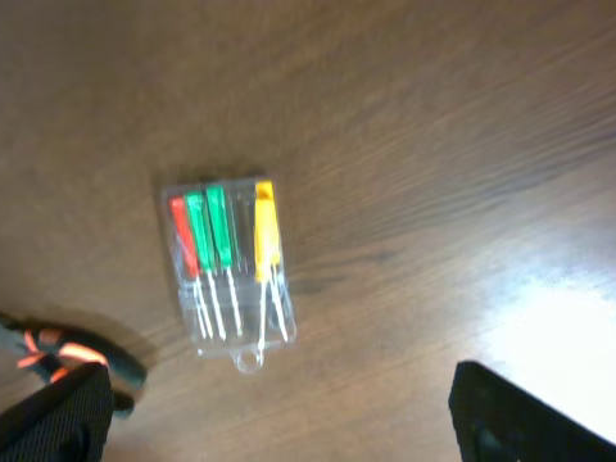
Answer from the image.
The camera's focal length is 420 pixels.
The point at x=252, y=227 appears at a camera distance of 27.6cm.
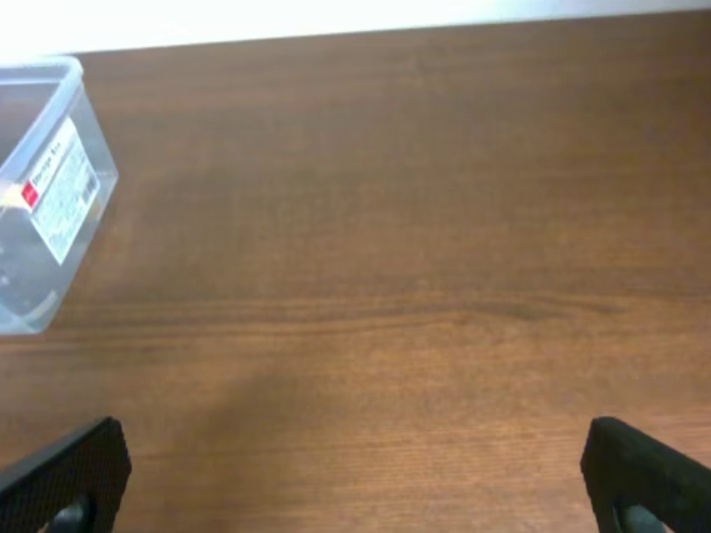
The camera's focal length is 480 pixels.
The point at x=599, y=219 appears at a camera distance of 35.9cm.
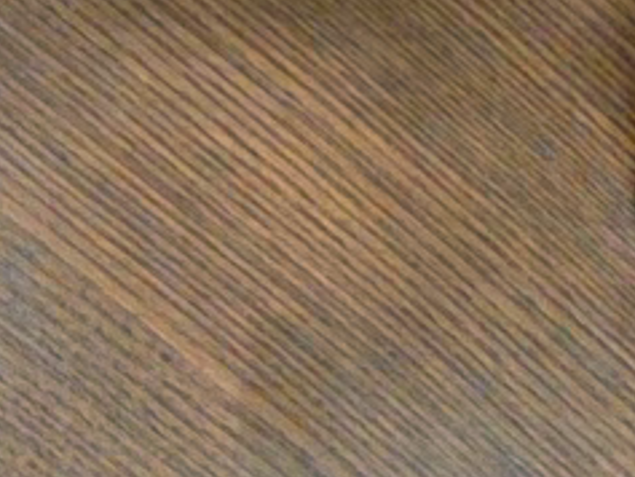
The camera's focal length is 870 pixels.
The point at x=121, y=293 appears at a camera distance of 14.1cm.
